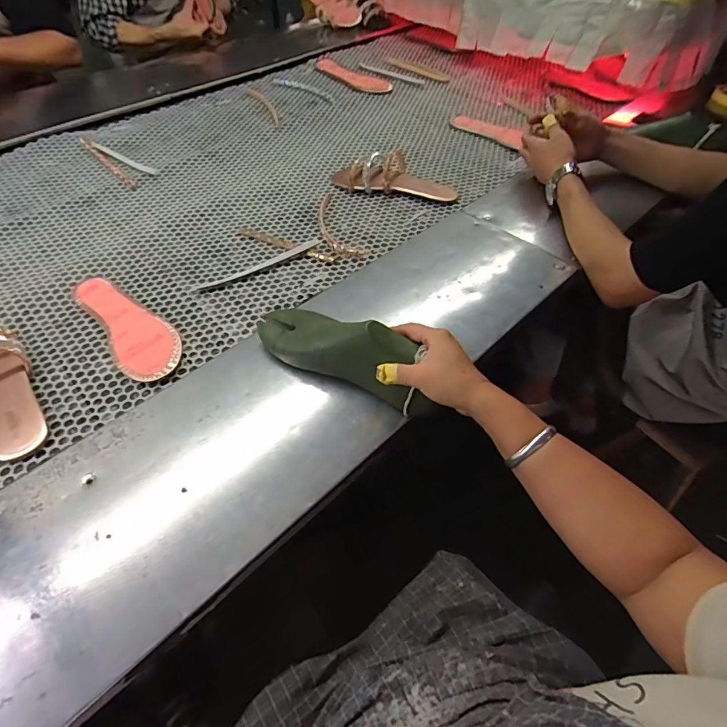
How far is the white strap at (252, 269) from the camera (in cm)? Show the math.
Edge pixels: (198, 292), (319, 242)
Physical span ≈ 22.0 cm
Span in the image = √((319 - 198)² + (292 - 242)²) = 131 px
Focal length ≈ 440 px
Distance = focal length × physical span / span in the image = 440 × 22.0 / 131 = 73.9 cm
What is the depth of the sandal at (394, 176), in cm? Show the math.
Edge pixels: (331, 177), (457, 193)
Physical span ≈ 26.2 cm
Span in the image = √((457 - 331)² + (193 - 177)²) = 127 px
Distance = focal length × physical span / span in the image = 440 × 26.2 / 127 = 90.8 cm
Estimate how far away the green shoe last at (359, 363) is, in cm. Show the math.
Edge pixels: (257, 327), (438, 405)
Physical span ≈ 24.2 cm
Span in the image = √((438 - 257)² + (405 - 327)²) = 197 px
Distance = focal length × physical span / span in the image = 440 × 24.2 / 197 = 54.1 cm
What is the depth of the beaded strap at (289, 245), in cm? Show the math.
Edge pixels: (238, 233), (340, 259)
Physical span ≈ 18.7 cm
Span in the image = √((340 - 238)² + (259 - 233)²) = 105 px
Distance = focal length × physical span / span in the image = 440 × 18.7 / 105 = 78.4 cm
